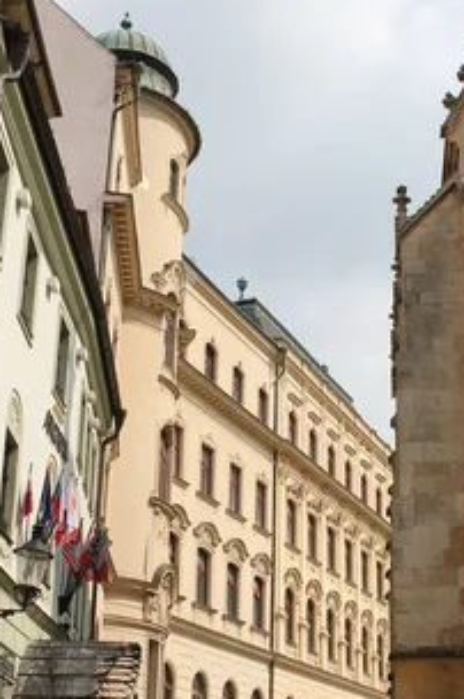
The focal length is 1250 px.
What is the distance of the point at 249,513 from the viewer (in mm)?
45872

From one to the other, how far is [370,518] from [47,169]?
40.6 m

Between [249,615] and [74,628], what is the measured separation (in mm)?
18715

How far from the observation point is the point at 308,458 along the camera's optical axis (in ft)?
169

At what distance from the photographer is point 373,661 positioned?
58.1 meters

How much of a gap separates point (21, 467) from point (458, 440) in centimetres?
866

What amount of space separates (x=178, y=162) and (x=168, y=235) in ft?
9.97

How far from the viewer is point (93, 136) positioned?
29347 millimetres

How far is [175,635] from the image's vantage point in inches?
1512

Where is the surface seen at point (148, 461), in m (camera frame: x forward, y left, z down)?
(34.22, 2.29, 3.05)

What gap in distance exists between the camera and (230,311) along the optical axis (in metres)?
45.5

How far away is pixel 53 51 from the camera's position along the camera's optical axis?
97.9ft

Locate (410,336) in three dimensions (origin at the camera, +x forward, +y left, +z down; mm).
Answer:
(25002, -3567, -251)

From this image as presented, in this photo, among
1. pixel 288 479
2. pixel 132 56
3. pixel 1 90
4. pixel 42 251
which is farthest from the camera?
pixel 288 479

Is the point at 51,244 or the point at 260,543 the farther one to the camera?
the point at 260,543

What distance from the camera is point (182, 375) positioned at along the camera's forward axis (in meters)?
41.2

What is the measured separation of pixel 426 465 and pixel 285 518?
85.5 feet

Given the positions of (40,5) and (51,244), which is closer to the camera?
(51,244)

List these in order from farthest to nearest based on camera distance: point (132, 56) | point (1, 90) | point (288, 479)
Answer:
point (288, 479)
point (132, 56)
point (1, 90)

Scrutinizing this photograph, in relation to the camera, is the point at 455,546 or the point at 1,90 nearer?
the point at 1,90

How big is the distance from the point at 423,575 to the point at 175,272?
16897 millimetres

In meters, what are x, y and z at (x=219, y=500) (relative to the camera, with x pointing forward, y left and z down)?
(43.23, 0.44, 5.22)

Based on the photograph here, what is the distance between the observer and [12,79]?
57.7ft
